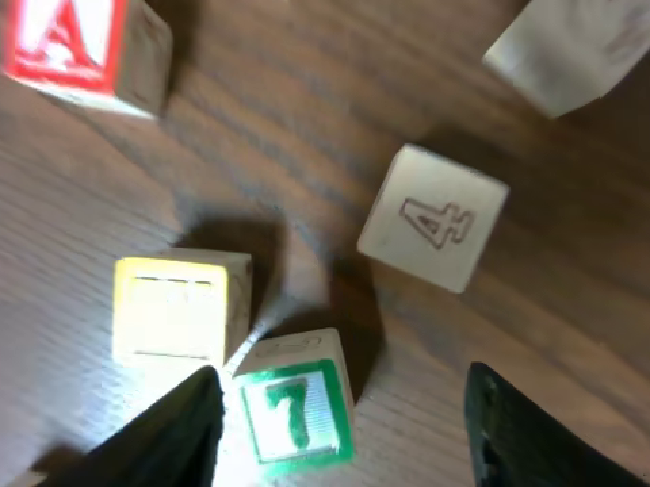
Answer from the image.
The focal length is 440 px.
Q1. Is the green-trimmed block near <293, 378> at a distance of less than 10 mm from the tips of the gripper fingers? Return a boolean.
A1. False

